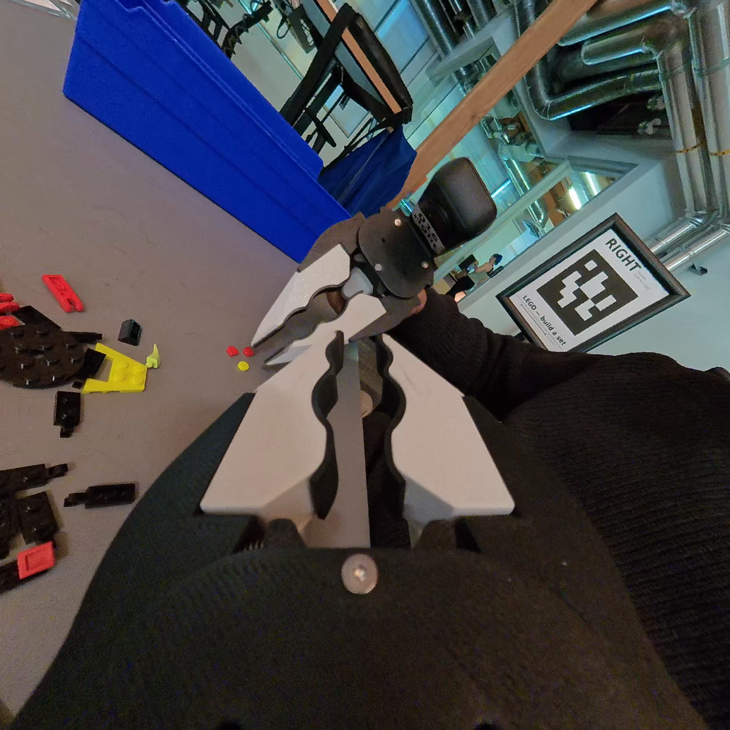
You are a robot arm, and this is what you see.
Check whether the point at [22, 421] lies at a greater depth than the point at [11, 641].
yes
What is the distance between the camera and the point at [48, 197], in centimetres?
about 19.8 centimetres
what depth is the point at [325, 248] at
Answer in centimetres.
about 23.6 centimetres
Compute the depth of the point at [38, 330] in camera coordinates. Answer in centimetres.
about 14.1 centimetres
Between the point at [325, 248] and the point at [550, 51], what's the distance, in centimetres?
about 441.6 centimetres
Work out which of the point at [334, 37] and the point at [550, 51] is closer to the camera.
the point at [334, 37]
